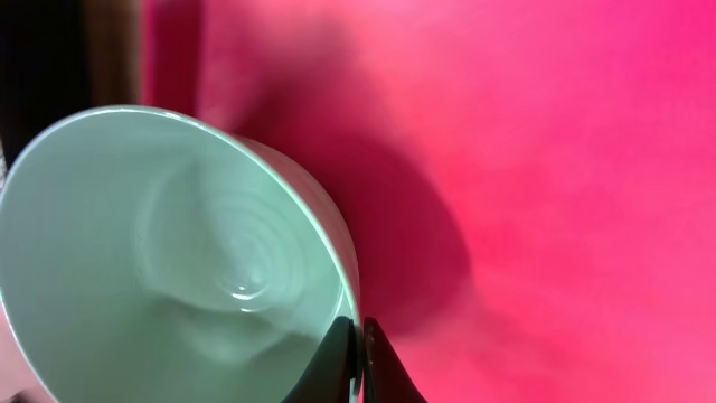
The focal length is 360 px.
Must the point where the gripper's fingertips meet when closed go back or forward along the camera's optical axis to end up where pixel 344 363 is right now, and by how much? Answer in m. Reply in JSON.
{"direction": "back", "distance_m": 0.027}

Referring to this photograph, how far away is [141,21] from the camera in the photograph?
0.147m

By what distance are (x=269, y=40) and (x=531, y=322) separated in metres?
0.126

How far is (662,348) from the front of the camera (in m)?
0.095

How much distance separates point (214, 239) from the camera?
0.145 metres

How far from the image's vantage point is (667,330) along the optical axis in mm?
93

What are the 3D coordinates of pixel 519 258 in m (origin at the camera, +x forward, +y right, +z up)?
(0.106, 0.048, -0.017)

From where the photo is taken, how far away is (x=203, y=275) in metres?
0.149

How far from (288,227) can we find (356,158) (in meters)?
0.037

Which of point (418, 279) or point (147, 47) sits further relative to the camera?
point (147, 47)

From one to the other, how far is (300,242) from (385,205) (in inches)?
1.42

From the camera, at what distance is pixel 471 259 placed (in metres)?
0.113

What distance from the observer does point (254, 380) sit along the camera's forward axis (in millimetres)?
139

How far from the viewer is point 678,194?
0.086m

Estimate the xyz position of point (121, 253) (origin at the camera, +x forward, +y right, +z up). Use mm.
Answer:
(140, -91, -21)

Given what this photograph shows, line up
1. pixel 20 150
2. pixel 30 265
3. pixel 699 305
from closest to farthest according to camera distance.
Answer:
pixel 699 305, pixel 30 265, pixel 20 150

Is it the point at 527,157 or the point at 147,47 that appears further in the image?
the point at 147,47

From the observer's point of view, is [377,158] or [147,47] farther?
[147,47]

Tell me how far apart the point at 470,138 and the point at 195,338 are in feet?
0.424

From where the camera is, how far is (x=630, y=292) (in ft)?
0.312

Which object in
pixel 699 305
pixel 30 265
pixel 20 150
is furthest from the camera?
pixel 20 150

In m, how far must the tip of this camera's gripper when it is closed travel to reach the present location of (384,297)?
0.037

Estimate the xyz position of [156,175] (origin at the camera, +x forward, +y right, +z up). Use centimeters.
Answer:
(13.4, -7.4, 0.9)

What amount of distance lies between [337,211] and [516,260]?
0.191 feet

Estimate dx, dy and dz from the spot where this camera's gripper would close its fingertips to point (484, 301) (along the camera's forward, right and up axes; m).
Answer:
(0.019, 0.041, 0.003)

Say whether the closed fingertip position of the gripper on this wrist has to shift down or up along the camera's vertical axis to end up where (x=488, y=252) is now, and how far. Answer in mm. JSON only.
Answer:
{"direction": "up", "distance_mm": 19}

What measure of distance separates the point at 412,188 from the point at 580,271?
52 millimetres
